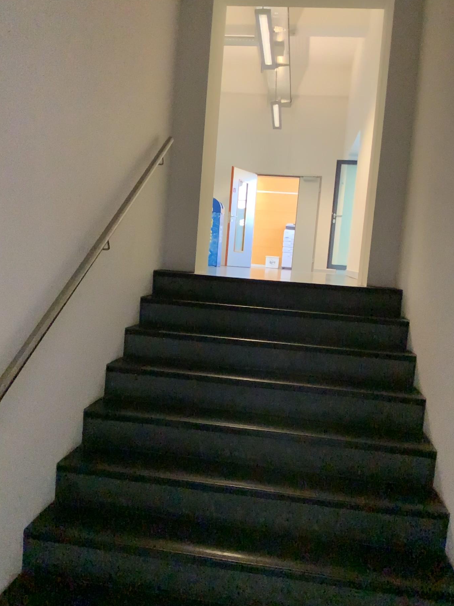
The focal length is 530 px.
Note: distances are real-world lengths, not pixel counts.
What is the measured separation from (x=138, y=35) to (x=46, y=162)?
1.32m

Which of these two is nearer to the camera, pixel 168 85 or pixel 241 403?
pixel 241 403

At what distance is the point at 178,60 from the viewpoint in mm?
3677

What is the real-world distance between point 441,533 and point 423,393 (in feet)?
2.34

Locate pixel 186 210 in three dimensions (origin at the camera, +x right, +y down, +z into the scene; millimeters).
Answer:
(-302, -686, 3943)

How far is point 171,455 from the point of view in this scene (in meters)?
2.51

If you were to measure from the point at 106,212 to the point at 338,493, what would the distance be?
5.54ft

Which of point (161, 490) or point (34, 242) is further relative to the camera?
point (161, 490)

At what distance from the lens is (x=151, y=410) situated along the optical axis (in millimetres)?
2706

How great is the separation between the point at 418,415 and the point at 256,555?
1096mm

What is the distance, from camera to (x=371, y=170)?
3.71 m

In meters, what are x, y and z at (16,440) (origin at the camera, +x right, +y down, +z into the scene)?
(-0.76, 0.50, 1.93)

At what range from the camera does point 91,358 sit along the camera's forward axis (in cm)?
264

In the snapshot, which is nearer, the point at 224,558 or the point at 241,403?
the point at 224,558

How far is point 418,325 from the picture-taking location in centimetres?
288

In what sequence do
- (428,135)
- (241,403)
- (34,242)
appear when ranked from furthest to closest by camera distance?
(428,135), (241,403), (34,242)

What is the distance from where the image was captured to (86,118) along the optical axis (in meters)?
2.29

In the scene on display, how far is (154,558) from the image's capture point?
6.66ft

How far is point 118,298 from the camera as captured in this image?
299 centimetres

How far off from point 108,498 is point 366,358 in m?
1.58

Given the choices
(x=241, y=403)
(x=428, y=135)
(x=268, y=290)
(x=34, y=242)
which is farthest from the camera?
(x=268, y=290)

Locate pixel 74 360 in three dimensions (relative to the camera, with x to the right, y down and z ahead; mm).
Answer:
(-691, 260, 2403)

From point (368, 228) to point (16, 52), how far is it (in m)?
2.62
